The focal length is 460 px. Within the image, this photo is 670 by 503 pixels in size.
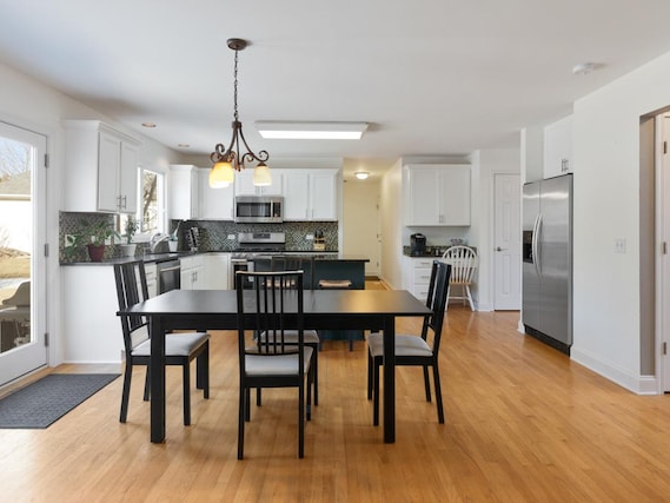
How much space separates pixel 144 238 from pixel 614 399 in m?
5.15

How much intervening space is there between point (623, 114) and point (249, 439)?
140 inches

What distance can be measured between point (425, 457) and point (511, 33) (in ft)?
8.22

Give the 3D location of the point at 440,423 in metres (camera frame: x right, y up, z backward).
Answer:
(0.64, -1.04, -2.76)

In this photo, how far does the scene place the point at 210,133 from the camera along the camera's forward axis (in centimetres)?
559

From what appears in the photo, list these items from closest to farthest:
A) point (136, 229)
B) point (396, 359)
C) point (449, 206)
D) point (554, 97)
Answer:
1. point (396, 359)
2. point (554, 97)
3. point (136, 229)
4. point (449, 206)

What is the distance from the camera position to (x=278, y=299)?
291cm

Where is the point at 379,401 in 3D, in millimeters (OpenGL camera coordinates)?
(296, -991, -3025)

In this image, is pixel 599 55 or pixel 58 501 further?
pixel 599 55

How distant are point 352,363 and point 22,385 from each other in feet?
8.49

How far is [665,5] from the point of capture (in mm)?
2447

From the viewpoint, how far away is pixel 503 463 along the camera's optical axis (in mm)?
2289

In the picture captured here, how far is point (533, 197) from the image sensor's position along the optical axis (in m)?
4.92

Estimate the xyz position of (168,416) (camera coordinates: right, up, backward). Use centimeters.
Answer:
(-105, -104, -286)

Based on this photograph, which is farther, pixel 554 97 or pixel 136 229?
pixel 136 229

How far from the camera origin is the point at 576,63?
3276mm

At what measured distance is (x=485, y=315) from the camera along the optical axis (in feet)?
21.1

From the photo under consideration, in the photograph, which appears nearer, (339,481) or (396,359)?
(339,481)

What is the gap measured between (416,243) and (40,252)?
5056 mm

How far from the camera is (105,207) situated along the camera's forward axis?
4.23 meters

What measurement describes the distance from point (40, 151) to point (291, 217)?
12.2 feet

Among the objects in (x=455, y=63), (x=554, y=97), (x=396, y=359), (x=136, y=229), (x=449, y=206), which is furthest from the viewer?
(x=449, y=206)

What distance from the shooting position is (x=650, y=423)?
2.81 m
